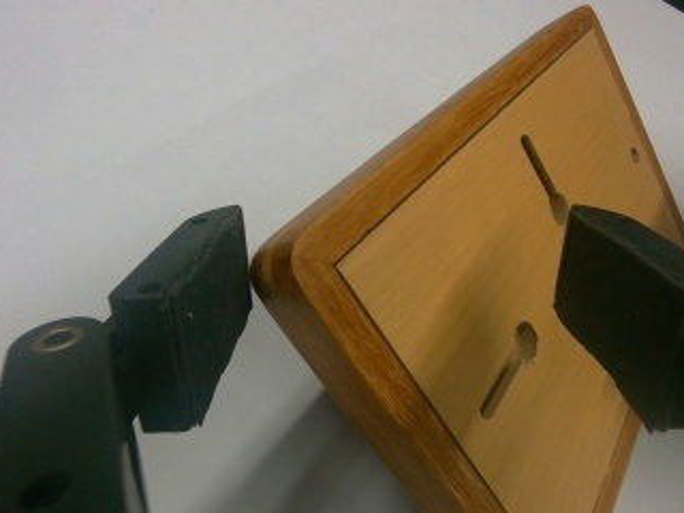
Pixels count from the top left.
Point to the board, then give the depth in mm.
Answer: [456, 257], 102 millimetres
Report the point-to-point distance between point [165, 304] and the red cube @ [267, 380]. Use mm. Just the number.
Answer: Not in view
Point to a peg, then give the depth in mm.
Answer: Can't see any peg
